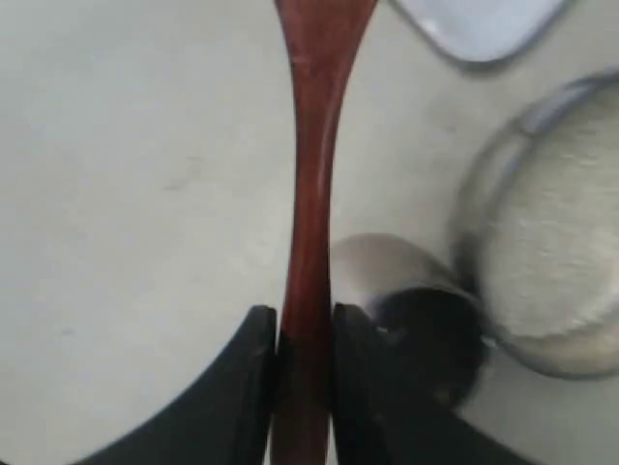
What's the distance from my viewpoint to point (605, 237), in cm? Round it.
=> About 22cm.
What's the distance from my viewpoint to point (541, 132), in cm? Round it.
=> About 20cm.
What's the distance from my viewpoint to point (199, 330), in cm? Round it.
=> About 24cm.
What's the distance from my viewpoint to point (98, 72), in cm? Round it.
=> About 20cm.
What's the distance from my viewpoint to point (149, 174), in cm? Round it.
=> About 22cm.
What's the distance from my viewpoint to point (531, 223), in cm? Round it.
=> About 22cm.
